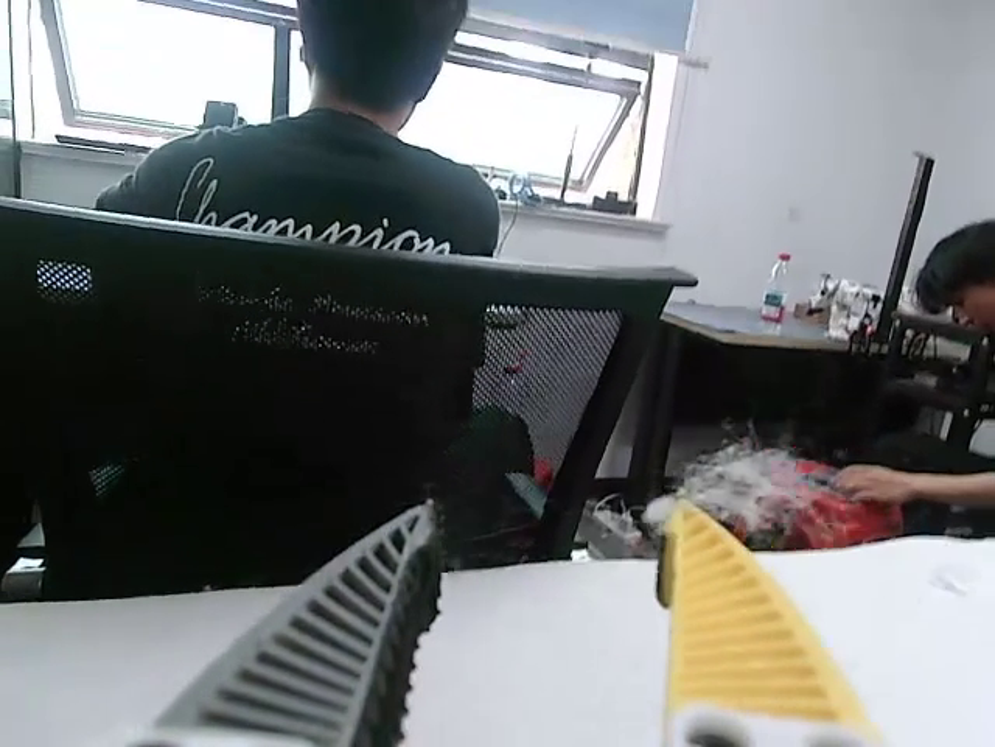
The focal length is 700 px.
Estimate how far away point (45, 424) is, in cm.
48.3
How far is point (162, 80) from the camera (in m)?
1.862
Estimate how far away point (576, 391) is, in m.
0.572
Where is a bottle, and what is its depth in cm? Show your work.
Pixel: (775, 294)
Edge pixels: (771, 321), (782, 255)
Apparent size = sqrt((782 - 771)^2 + (321 - 255)^2) = 67 px
Real size ≈ 17.7 cm
Depth = focal length * real size / apparent size = 700 * 17.7 / 67 = 184.9 cm
